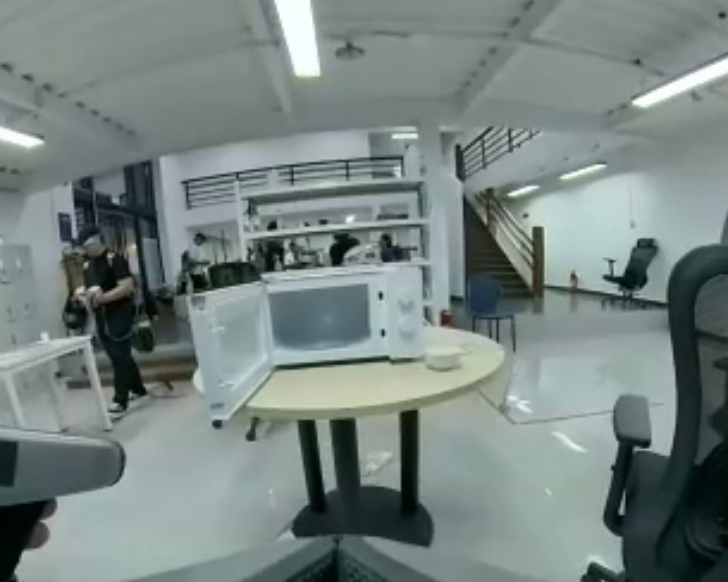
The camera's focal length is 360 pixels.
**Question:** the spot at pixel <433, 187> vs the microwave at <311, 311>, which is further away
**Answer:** spot at pixel <433, 187>

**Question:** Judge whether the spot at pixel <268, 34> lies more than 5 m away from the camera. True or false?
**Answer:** false

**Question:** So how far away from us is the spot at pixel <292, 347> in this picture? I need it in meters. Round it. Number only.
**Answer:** 1.0

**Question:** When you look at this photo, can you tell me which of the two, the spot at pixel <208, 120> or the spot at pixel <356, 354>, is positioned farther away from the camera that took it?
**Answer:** spot at pixel <208, 120>

